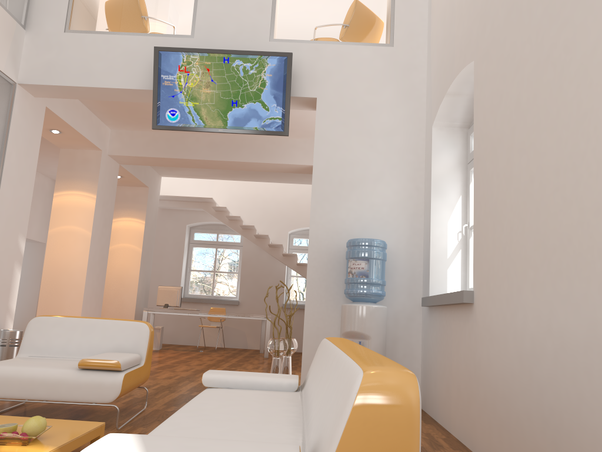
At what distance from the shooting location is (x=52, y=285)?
290 inches

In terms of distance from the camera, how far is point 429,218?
4880 mm

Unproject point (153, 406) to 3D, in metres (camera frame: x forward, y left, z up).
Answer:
(4.08, 1.16, -1.42)

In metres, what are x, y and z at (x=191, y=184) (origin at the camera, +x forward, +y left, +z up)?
(11.86, 2.48, 0.94)

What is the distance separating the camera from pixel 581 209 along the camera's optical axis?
2068 millimetres

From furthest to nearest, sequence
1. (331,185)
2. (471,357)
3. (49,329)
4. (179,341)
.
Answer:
(179,341)
(331,185)
(49,329)
(471,357)

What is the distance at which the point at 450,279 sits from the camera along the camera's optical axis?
4725 millimetres

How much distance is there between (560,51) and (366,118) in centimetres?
305

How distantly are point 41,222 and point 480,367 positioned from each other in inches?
409

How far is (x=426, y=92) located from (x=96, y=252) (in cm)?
519

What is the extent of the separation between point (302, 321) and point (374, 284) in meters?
6.87

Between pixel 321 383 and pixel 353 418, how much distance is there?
84 centimetres

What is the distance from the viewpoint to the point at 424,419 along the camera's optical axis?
425 centimetres

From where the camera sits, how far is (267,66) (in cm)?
520

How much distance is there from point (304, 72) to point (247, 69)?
61 cm

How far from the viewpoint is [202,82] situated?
17.2 feet

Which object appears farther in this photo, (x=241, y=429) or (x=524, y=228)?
(x=524, y=228)

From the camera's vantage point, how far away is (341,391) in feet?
4.57

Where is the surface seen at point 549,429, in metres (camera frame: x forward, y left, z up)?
(2.23, -1.07, -0.87)

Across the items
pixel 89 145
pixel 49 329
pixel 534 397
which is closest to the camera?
pixel 534 397

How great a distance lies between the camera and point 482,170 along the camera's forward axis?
11.0ft

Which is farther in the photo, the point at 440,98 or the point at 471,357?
the point at 440,98

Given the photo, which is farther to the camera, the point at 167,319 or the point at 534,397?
the point at 167,319
